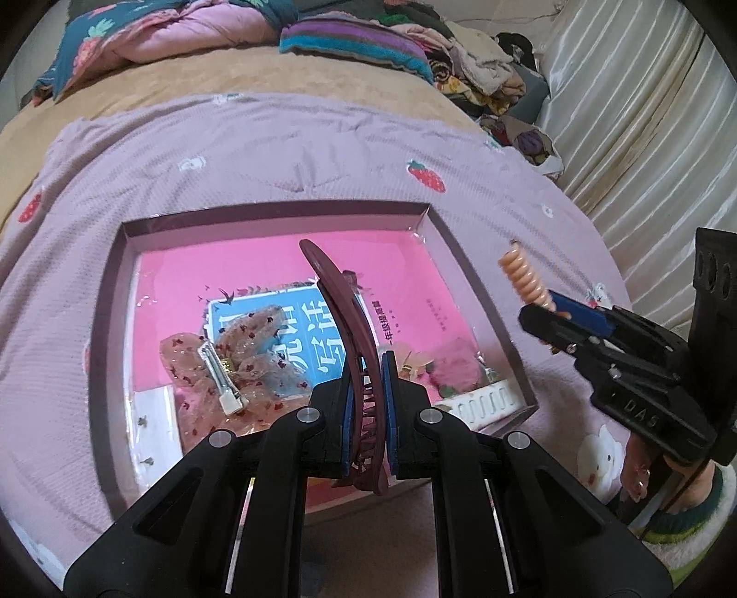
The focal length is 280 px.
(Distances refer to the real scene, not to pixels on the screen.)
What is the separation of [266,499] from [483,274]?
301mm

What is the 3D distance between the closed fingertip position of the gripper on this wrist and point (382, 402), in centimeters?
4.0

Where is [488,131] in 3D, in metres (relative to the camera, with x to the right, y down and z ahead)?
(0.661, -0.892, 1.274)

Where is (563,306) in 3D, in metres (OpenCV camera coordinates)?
(0.132, 0.009, 0.159)

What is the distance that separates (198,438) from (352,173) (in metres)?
0.315

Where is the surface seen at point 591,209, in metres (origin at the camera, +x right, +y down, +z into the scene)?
(1.268, -0.481, 1.191)

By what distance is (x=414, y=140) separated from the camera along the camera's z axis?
44.2 cm

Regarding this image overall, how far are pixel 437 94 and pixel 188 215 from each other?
925 mm

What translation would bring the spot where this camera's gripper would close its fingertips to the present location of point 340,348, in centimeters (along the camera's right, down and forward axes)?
(-2.0, 0.5, 7.4)

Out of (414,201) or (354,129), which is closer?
(414,201)

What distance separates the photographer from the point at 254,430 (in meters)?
0.139

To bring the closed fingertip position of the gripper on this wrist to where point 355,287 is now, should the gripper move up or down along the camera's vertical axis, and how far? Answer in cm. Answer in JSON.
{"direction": "up", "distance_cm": 4.0}

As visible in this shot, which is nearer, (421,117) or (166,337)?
(166,337)

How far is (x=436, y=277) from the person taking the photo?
0.913ft

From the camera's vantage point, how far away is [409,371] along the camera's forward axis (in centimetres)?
18.5

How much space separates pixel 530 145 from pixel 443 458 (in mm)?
1666

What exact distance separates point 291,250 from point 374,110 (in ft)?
1.336

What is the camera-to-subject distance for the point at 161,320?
0.567ft

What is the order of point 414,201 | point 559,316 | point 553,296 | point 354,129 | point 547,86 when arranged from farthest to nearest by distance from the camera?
1. point 547,86
2. point 354,129
3. point 414,201
4. point 553,296
5. point 559,316

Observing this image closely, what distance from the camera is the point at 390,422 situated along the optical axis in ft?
0.257

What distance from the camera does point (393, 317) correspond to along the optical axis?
0.771 feet

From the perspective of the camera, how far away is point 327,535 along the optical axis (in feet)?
0.429

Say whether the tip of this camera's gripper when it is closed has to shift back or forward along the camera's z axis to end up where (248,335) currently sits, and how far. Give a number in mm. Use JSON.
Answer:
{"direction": "forward", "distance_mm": 34}

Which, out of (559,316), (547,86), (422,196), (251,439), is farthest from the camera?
(547,86)

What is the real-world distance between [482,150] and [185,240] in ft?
1.909

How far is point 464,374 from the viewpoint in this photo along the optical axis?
19.1cm

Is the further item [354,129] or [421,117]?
[421,117]
